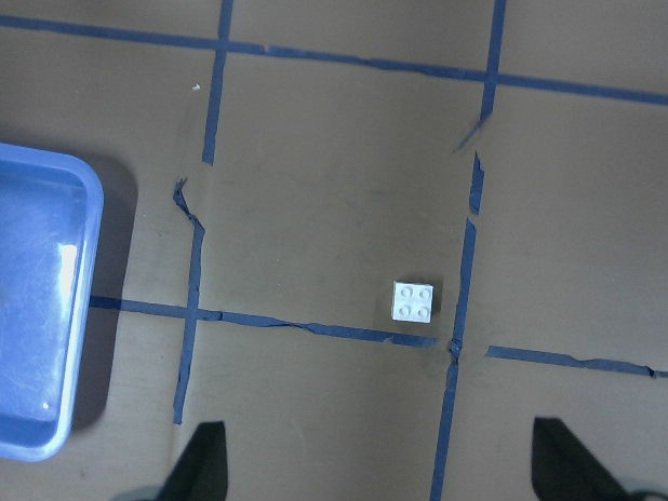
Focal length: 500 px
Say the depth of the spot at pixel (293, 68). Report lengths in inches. It's about 17.3 in away.
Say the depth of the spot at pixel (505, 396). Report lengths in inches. It's about 18.2 in away.
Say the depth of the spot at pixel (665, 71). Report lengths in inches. It's about 17.3 in away.
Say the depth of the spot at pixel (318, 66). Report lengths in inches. It's about 17.3 in away.
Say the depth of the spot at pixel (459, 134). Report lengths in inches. It's about 17.5 in away.
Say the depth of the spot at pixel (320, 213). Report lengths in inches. It's about 17.7 in away.
